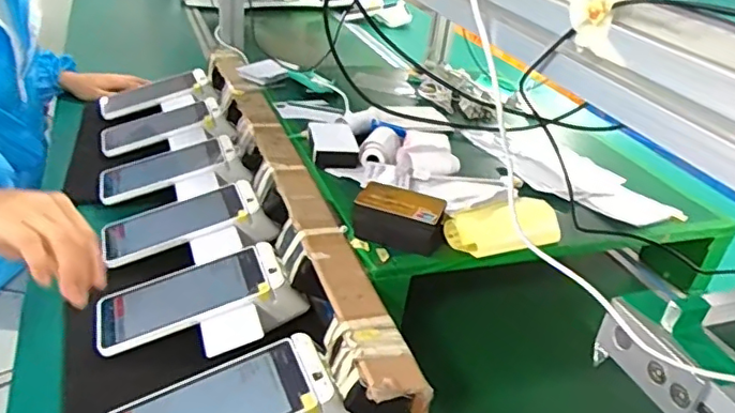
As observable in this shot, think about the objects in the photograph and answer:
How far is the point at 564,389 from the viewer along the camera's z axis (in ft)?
2.538

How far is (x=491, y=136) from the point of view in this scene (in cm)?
92.6

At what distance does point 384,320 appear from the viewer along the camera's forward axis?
54.4 centimetres

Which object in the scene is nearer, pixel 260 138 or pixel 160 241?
pixel 160 241

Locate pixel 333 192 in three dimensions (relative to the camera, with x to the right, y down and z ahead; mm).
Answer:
(-40, -17, 726)

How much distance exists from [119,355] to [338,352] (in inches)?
8.61

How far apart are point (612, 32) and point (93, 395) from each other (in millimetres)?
499

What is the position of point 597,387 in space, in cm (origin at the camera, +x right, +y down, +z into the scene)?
(28.5, 22.5, 75.9)

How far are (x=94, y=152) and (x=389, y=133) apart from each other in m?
0.451

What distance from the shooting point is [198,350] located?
1.855 feet

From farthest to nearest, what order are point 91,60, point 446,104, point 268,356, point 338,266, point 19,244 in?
point 91,60
point 446,104
point 338,266
point 268,356
point 19,244

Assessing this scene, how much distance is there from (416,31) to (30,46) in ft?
3.664

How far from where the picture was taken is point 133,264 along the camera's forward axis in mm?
692

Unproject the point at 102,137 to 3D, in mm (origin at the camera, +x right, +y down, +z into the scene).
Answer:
(-405, -106, 936)

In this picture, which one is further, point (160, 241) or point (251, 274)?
point (160, 241)

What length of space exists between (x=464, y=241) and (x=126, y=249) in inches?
15.18

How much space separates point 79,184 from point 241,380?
51.3cm

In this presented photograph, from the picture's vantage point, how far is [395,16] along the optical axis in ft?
5.963

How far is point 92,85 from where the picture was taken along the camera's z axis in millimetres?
1127

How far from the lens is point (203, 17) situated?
1777mm

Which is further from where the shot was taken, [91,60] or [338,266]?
[91,60]

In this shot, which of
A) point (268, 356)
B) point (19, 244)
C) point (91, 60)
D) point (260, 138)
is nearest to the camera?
point (19, 244)

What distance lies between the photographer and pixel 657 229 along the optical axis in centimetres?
73.7
